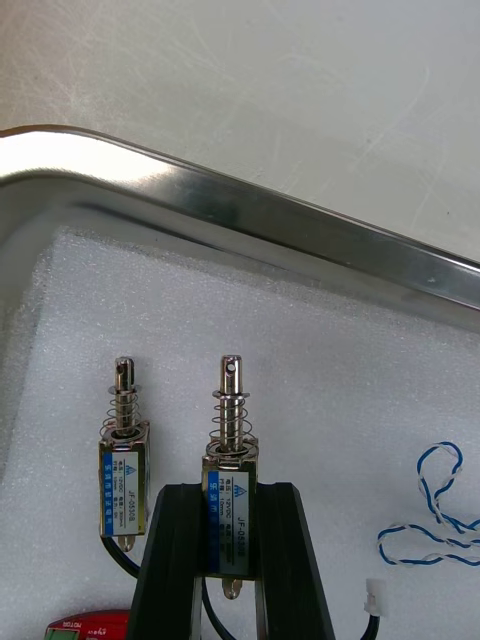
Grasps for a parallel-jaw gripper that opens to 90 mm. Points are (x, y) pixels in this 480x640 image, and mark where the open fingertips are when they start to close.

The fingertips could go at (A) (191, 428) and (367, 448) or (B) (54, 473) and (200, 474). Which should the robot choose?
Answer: B

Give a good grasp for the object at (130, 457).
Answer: [[70, 435], [184, 434]]

